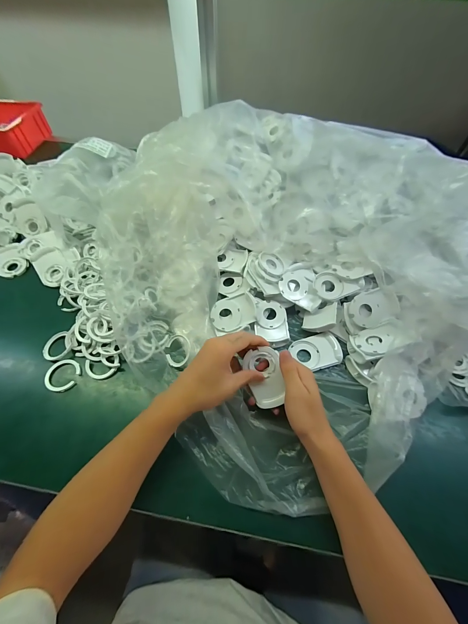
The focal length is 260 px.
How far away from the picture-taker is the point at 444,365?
406 millimetres

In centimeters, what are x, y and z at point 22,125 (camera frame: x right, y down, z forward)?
(-66.4, -58.3, 80.3)

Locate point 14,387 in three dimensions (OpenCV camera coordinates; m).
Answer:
(-0.342, 0.118, 0.400)

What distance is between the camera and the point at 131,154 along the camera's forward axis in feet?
2.080

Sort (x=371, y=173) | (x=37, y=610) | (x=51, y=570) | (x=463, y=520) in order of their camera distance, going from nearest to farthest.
(x=37, y=610), (x=51, y=570), (x=463, y=520), (x=371, y=173)

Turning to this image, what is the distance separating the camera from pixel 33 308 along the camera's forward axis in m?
0.480

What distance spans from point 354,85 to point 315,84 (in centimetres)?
26.1

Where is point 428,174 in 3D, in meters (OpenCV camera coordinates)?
(0.319, -0.226, 0.420)

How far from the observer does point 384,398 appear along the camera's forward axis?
35.0 cm

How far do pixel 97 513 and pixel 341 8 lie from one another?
2.395 m

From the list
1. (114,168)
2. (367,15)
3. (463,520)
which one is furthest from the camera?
(367,15)

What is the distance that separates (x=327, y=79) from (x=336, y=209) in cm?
192.6

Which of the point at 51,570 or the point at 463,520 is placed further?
the point at 463,520

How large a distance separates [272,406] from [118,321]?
10.97 inches

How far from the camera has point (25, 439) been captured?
362 millimetres

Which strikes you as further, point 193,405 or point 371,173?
point 371,173

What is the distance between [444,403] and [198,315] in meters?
0.409

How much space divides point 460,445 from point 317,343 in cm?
23.9

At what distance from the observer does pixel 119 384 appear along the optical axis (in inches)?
15.84

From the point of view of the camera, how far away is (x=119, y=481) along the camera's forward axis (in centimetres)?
29.0

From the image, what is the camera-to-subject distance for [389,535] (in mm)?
259

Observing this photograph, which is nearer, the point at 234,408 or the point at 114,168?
the point at 234,408

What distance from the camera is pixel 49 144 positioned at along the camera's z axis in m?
0.941
